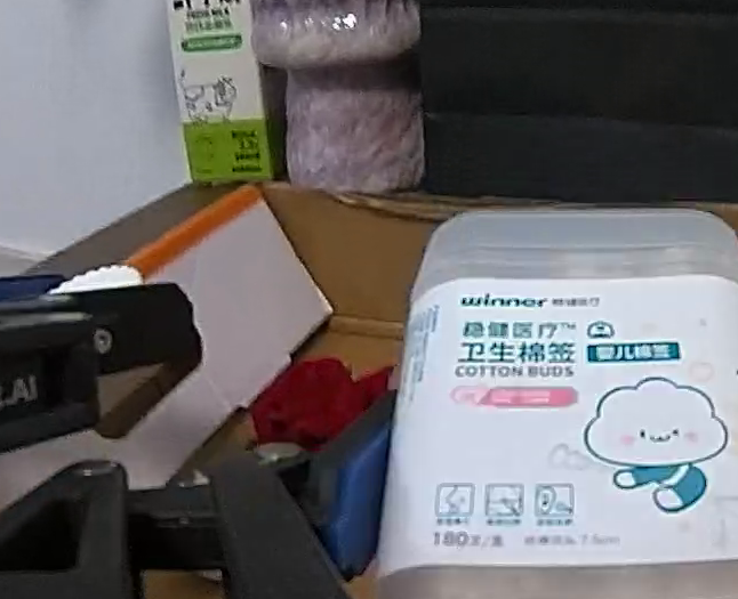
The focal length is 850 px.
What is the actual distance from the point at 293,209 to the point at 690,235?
283mm

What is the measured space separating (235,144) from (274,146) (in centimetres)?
3.0

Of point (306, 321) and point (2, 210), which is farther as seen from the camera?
point (2, 210)

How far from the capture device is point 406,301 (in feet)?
1.262

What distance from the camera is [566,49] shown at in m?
0.455

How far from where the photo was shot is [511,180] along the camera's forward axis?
19.76 inches

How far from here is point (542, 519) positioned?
0.305ft

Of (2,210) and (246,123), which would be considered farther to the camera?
(2,210)

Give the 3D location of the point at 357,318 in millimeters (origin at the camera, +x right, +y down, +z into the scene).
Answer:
(-6, 9, 400)

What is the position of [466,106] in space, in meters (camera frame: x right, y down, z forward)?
(0.057, -0.116, 0.501)

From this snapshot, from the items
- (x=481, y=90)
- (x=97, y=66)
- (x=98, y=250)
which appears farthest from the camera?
(x=97, y=66)

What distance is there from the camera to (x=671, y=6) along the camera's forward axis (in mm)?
413

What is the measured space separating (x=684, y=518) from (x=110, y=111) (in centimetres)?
84.7

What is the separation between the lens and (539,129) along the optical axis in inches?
18.90

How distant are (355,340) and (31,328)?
26.5 centimetres

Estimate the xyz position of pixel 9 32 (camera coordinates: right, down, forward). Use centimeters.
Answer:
(-43.5, -29.0, 89.8)

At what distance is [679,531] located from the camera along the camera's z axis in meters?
0.088

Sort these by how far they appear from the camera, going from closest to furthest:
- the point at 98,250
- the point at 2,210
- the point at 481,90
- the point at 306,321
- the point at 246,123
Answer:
the point at 306,321
the point at 481,90
the point at 98,250
the point at 246,123
the point at 2,210

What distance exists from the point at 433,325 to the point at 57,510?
56mm

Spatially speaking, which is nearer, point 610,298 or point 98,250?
point 610,298

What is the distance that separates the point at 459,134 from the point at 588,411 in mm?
424

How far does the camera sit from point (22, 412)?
0.426ft

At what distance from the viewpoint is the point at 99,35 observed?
0.816 metres
